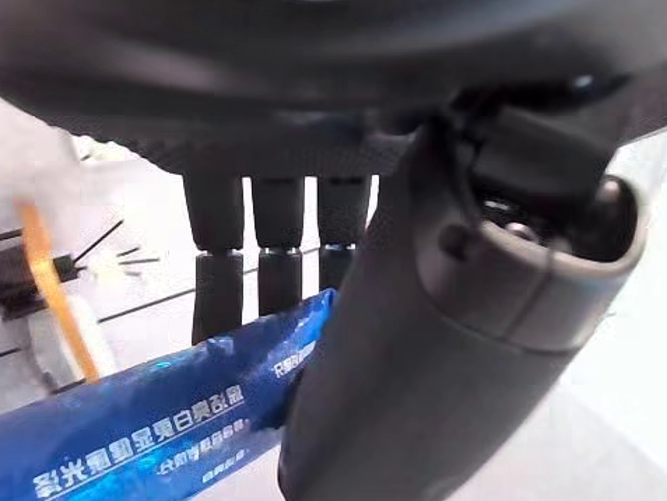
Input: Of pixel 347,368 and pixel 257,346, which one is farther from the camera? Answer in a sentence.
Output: Pixel 257,346 sits farther back.
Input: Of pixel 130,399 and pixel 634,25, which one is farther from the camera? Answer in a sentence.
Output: Pixel 130,399 sits farther back.
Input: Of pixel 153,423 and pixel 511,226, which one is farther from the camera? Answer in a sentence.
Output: Pixel 153,423 sits farther back.
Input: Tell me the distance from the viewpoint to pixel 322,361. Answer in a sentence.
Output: The camera is 79mm from pixel 322,361.
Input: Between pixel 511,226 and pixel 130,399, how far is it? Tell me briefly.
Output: About 84mm.
